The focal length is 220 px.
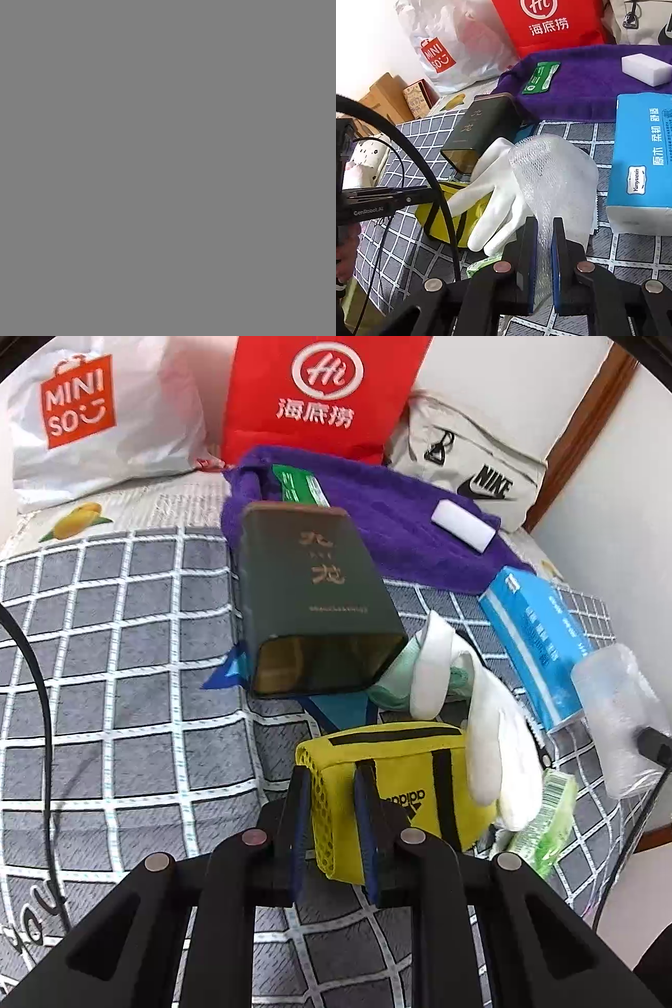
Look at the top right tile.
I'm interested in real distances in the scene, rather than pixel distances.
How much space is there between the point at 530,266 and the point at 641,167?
0.136 metres

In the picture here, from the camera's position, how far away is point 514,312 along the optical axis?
0.210 ft

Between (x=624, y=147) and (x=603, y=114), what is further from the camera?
(x=603, y=114)

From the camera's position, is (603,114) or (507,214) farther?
(603,114)

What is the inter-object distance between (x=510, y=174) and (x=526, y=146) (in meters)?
0.074

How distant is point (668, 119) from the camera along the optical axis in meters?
0.169

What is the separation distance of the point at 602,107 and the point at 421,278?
13.30 inches

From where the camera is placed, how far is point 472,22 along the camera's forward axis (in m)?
0.459

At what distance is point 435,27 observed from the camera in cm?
43.6

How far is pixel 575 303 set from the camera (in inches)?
2.43

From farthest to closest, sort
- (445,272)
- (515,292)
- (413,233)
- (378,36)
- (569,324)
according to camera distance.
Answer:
(378,36), (413,233), (445,272), (569,324), (515,292)

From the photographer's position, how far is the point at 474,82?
22.11 inches

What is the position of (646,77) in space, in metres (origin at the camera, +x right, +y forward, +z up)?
(0.215, 0.269, 0.144)

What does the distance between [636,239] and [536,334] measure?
13.3 cm

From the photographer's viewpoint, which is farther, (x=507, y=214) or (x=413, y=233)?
(x=413, y=233)

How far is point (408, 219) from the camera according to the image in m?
0.345

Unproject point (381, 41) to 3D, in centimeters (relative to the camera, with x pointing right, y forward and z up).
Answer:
(-60.8, 79.2, 57.7)

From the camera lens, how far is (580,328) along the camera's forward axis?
14.9cm

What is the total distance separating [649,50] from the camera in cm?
31.0

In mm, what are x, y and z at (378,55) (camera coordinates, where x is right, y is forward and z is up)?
(-660, 873, 546)

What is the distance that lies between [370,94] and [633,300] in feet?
4.073

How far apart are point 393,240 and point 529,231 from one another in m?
0.331

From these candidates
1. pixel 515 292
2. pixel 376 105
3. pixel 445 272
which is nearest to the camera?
pixel 515 292
